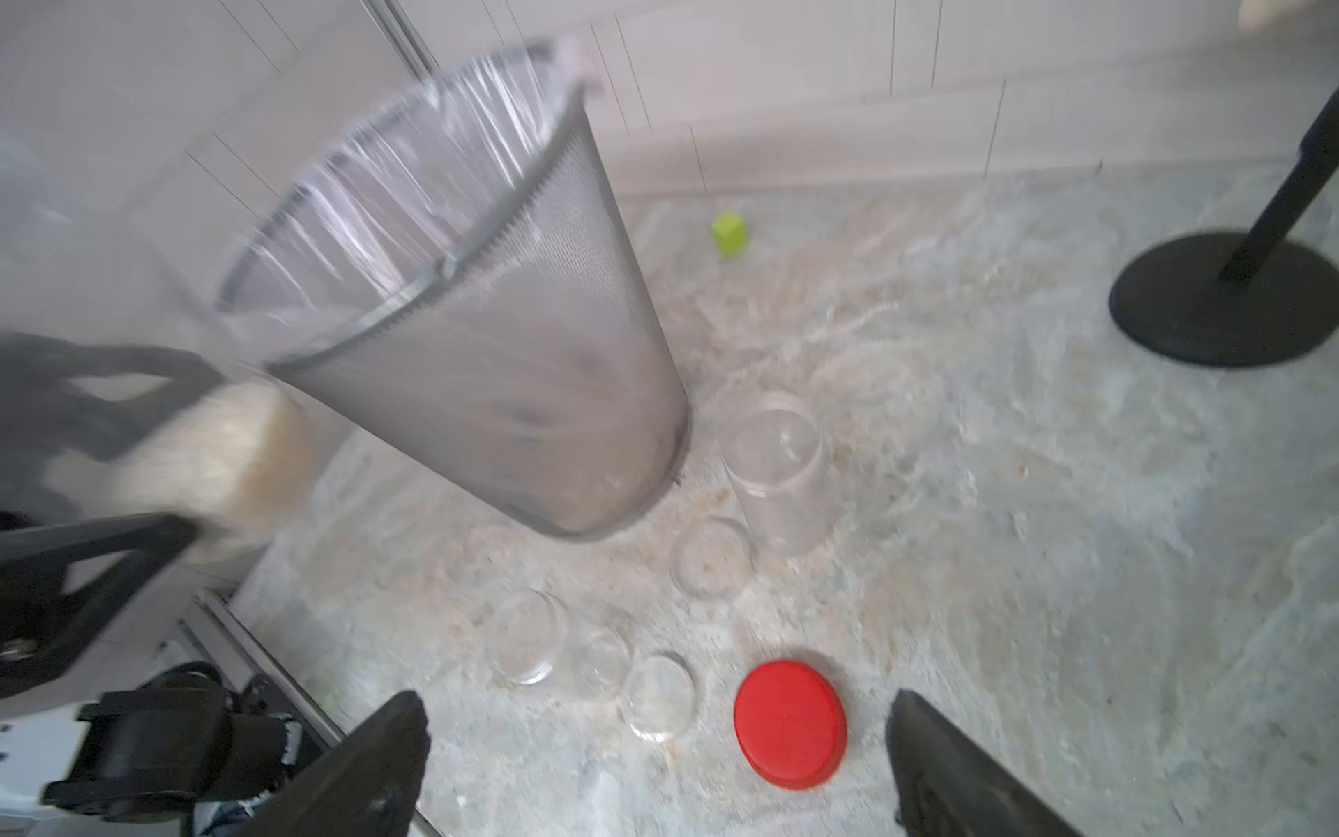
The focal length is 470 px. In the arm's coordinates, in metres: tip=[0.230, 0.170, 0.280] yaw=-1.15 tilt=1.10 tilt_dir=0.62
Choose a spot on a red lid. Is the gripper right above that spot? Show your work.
Red lid: at (788, 707)
Going straight down, the gripper lands at: (798, 765)
Error right in the picture ≈ 0.000 m
Error up in the picture ≈ 0.029 m
Picture right, in the arm's axes = (cos(yaw), sin(yaw)) = (cos(-1.15), sin(-1.15)) = (0.408, -0.913)
Picture up, in the arm's axes = (-sin(yaw), cos(yaw)) = (0.913, 0.408)
Move = error right × picture right + error up × picture up = 0.000 × (0.408, -0.913) + 0.029 × (0.913, 0.408) = (0.026, 0.012) m
Target = tip + move = (0.230, 0.170) + (0.026, 0.012) = (0.256, 0.182) m
Distance to move = √(0.026² + 0.012²) = 0.029 m
Lined up (within 0.02 m)? 0.029 ≥ 0.02, so no
